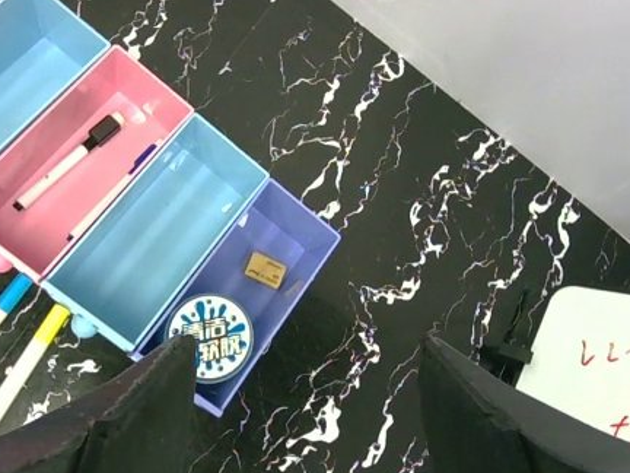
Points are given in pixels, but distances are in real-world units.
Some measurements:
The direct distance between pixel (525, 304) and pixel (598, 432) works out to 54.2cm.
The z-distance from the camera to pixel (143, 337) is 38.9cm.
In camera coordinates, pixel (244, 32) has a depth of 54.3cm.
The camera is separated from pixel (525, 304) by 59.4cm.
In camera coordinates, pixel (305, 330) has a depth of 50.6cm.
